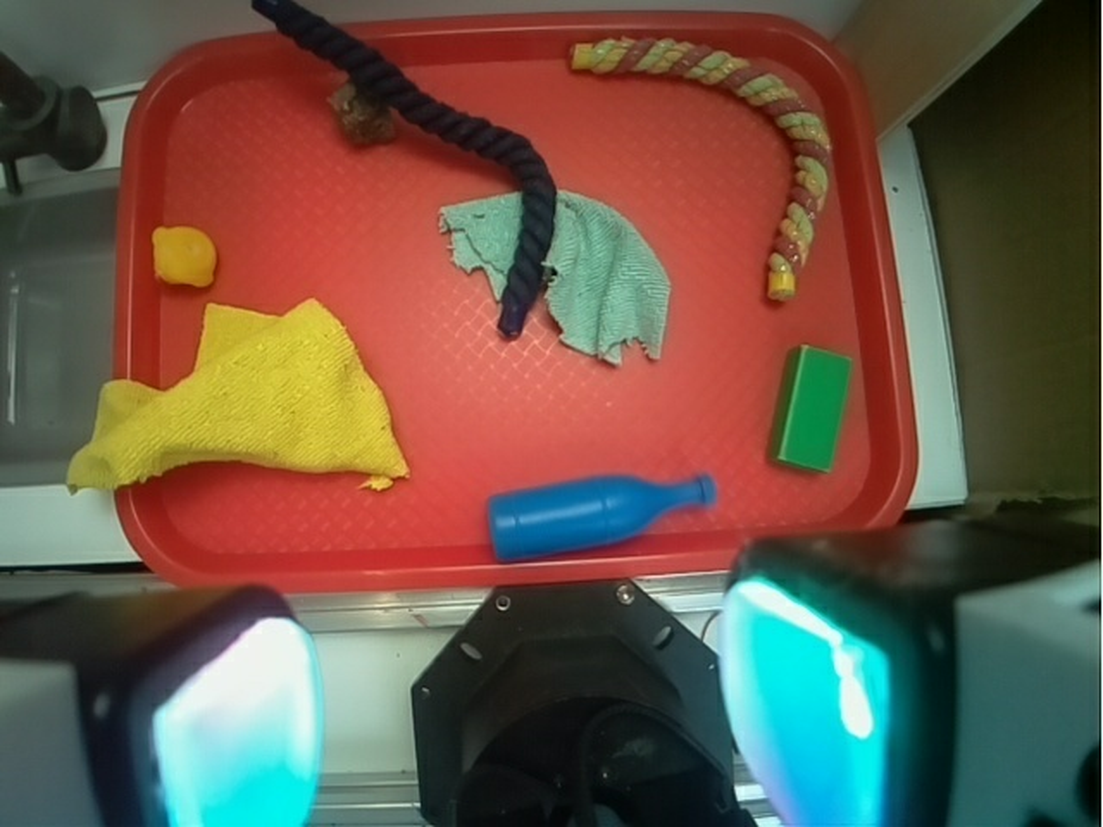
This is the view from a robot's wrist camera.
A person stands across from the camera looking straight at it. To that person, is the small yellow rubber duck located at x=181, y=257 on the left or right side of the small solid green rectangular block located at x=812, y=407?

Right.

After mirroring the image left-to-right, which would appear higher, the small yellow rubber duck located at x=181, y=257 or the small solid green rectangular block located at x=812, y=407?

The small yellow rubber duck.

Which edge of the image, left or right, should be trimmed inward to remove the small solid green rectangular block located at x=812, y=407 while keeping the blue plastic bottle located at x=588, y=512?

Right.

